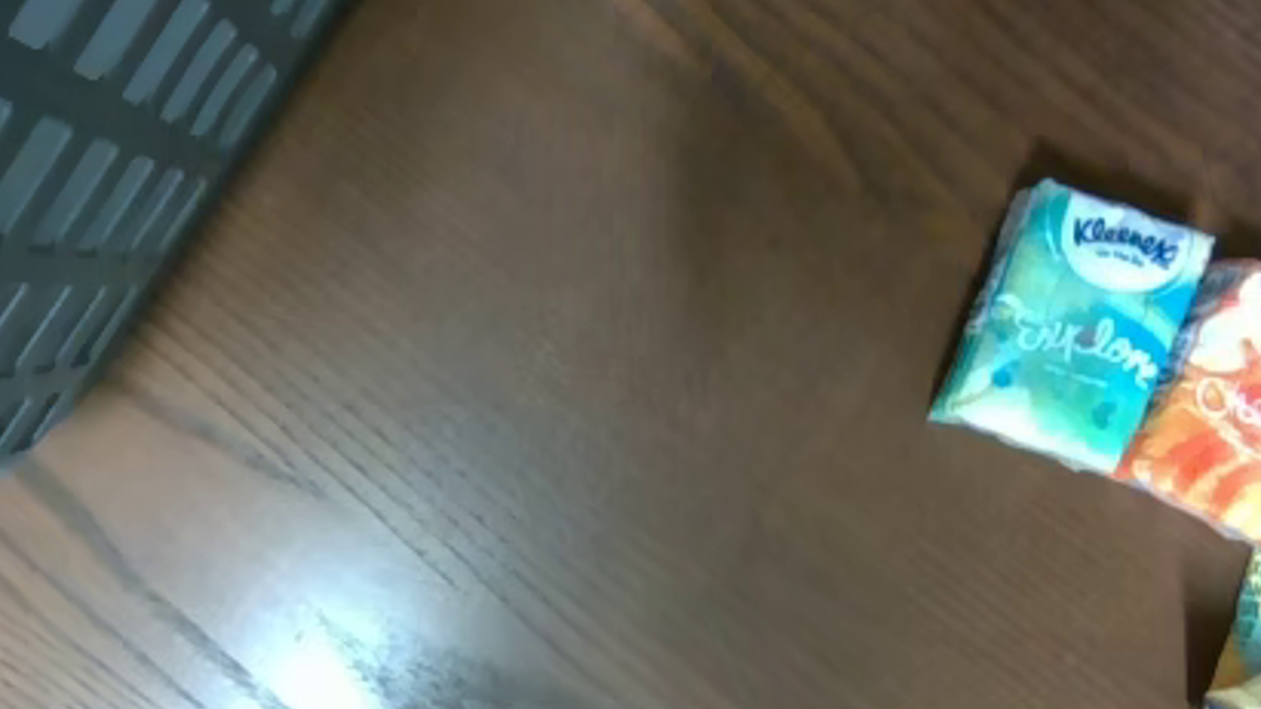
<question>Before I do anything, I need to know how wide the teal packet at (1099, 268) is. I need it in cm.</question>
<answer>5.4 cm.</answer>
